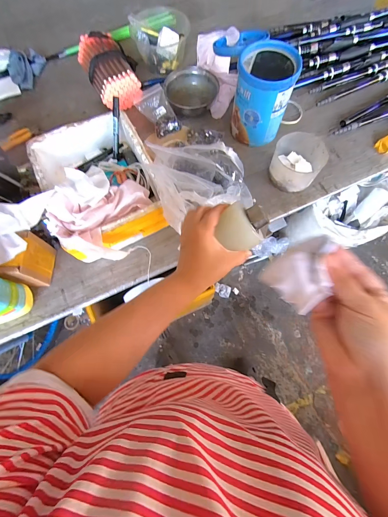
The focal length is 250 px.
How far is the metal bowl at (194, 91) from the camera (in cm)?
70.2
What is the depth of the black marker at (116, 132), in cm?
58.4
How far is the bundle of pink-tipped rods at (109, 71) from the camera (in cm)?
70.3
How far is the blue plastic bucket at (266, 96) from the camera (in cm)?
60.1
